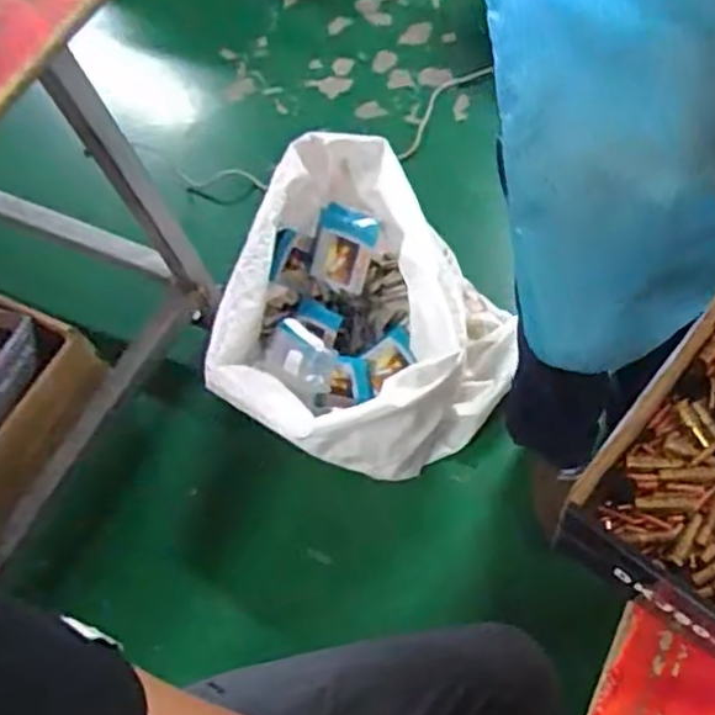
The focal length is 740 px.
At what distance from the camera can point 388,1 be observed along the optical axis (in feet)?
6.111

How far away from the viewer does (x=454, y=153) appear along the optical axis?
159.0 cm

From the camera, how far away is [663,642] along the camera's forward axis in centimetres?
38.6

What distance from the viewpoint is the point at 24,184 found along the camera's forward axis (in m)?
1.651

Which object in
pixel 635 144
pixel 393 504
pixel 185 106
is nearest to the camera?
pixel 635 144

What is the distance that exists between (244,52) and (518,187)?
1390 millimetres

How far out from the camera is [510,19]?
55.1 cm

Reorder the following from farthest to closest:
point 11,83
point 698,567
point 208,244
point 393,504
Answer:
1. point 208,244
2. point 393,504
3. point 11,83
4. point 698,567

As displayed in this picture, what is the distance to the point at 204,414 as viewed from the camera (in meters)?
1.414

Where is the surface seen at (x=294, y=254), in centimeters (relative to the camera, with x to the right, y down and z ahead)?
(-9.1, -16.0, 138.1)

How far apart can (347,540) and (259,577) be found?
154mm

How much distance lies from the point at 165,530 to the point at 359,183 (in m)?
0.663

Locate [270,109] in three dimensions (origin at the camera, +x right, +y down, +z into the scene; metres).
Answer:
(-0.157, -0.506, 1.794)

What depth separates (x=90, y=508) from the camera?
135.5 centimetres

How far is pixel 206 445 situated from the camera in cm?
139.4

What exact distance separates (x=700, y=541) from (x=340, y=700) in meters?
0.292

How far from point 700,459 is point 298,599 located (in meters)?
0.921

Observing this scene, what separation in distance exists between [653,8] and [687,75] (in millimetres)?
54

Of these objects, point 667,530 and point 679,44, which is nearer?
point 667,530

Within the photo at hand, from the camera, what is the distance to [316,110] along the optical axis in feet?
5.822

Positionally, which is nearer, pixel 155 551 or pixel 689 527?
pixel 689 527

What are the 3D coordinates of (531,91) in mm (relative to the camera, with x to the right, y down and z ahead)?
(137, -195, 591)

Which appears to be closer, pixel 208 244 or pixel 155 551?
pixel 155 551
